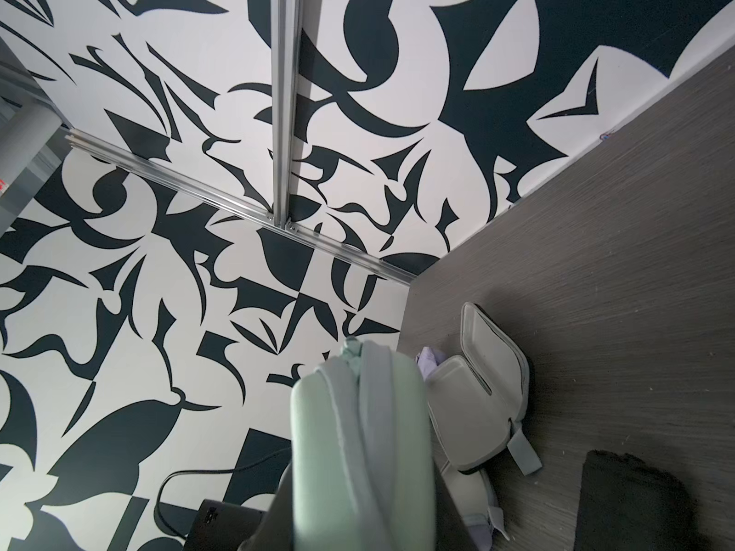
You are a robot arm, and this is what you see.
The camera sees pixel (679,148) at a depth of 27.4 cm.
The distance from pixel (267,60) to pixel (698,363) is 56.9 cm.
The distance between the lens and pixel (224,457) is 67.7 cm.
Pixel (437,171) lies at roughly 53.9 cm from the camera.
